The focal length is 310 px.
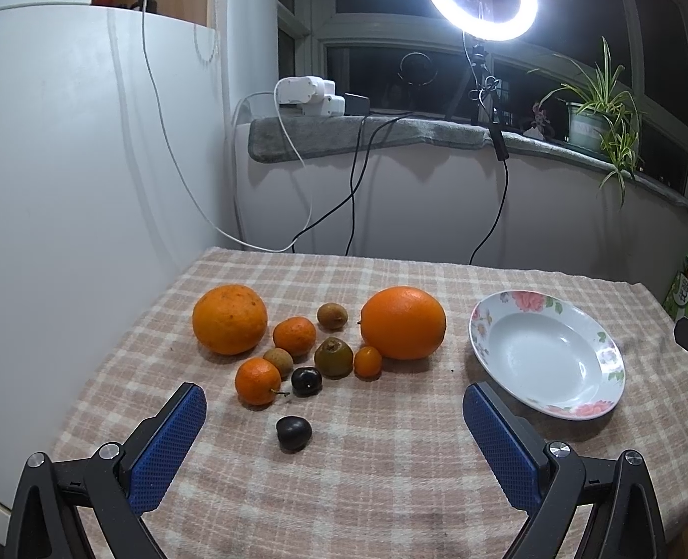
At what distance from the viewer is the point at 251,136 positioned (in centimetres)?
50.2

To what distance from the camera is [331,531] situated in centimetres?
14.0

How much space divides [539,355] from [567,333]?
0.054m

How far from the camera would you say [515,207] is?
0.519 m

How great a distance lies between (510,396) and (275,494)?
0.205 meters

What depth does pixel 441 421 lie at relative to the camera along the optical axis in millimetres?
213

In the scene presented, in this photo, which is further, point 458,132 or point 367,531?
point 458,132

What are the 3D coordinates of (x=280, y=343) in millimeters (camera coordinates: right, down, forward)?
(-56, 57, 266)

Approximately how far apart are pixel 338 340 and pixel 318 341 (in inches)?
1.71

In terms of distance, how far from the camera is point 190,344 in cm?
28.6

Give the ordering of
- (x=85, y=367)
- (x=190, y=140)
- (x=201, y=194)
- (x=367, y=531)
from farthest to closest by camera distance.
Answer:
(x=201, y=194), (x=190, y=140), (x=85, y=367), (x=367, y=531)

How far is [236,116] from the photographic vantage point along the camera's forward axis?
500 millimetres

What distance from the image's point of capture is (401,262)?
1.424ft

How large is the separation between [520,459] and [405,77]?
1.359 meters

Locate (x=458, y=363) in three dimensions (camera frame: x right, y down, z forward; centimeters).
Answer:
(10.9, 7.8, 27.0)

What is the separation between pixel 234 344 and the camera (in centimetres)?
25.9

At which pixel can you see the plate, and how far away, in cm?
(548,351), 26.6 cm

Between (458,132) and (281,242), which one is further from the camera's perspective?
(281,242)
